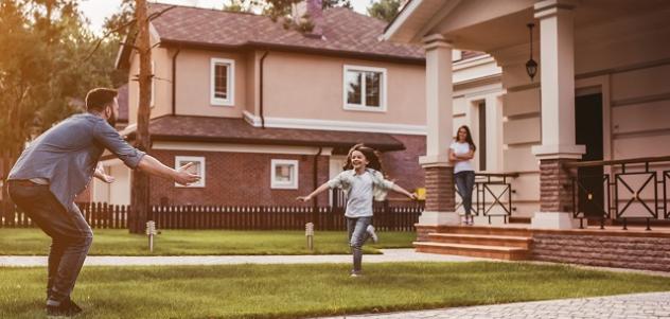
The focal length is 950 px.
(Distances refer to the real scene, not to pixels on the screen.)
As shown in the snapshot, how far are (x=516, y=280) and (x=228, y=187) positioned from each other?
21.4 metres

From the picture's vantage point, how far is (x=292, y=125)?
33812mm

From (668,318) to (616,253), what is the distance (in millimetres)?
5934

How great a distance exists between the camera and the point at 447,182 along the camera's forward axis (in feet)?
58.0

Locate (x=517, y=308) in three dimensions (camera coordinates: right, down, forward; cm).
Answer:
(165, 135, 855)

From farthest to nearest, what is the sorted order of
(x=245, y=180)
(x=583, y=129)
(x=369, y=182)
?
(x=245, y=180) > (x=583, y=129) > (x=369, y=182)

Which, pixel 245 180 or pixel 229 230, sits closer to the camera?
pixel 229 230

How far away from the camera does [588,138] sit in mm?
17531

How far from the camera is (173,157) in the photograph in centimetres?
3088

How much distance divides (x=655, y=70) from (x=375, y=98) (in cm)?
2019

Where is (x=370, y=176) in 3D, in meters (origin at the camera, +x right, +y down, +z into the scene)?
(0.44, 0.21, 11.75)

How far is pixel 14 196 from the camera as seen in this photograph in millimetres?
7551

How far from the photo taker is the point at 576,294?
9.89 meters

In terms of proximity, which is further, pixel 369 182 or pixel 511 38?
pixel 511 38

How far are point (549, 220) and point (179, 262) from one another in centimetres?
578

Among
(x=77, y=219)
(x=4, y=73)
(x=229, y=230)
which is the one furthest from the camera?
(x=4, y=73)

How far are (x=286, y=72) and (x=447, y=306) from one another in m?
25.6

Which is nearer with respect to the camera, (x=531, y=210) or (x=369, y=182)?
(x=369, y=182)

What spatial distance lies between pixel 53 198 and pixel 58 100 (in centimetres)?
3714

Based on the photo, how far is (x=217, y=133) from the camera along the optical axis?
3136 centimetres

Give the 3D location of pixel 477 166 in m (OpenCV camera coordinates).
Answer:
(3.29, 0.17, 21.88)

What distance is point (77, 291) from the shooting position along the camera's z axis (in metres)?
9.41

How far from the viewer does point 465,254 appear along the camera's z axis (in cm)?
1639
